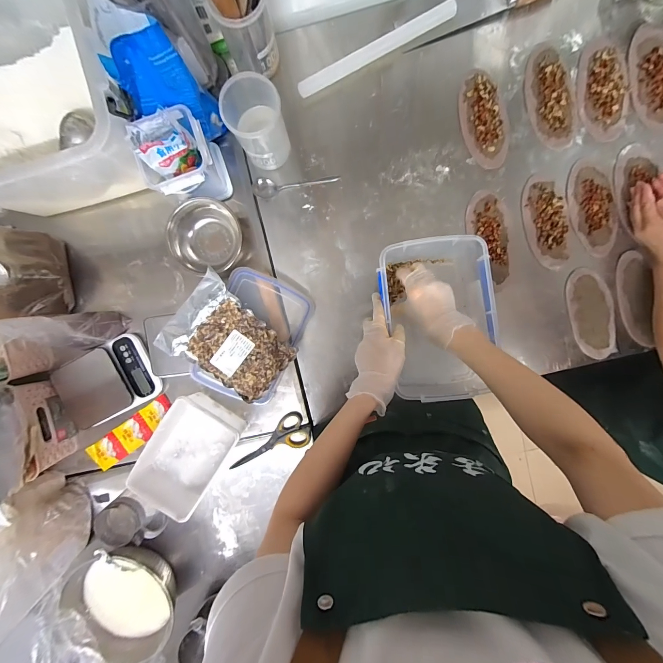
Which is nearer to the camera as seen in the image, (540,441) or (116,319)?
(540,441)

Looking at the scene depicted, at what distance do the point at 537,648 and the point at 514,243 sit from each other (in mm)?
597

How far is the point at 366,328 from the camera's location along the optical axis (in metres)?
0.482

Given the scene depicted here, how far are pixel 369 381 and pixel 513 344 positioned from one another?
14.20 inches

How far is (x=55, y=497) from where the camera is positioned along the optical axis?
616mm

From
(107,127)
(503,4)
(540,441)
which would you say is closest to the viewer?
(540,441)

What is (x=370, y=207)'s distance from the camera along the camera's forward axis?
602 millimetres

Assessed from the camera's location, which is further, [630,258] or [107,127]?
[630,258]

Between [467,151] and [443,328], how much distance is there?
38.4cm

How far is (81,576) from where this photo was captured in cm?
61.5

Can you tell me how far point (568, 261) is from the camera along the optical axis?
1.917 ft

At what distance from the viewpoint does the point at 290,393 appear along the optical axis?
2.082 feet

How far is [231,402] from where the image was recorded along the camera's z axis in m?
0.647

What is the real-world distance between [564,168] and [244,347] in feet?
2.276

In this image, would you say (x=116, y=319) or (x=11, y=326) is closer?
(x=11, y=326)

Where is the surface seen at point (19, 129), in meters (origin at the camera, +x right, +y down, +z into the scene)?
(-0.560, -0.363, 0.539)

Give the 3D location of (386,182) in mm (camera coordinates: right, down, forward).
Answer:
(109, -295, 596)

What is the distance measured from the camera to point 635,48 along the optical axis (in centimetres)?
54.7

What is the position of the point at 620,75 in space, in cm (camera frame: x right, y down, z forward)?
(52.1, -46.2, 54.1)

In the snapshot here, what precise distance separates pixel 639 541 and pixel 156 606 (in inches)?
39.00

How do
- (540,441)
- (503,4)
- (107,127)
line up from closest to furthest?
(540,441)
(107,127)
(503,4)

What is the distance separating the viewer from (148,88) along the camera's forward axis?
1.517 feet

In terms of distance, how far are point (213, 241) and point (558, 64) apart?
0.725 m
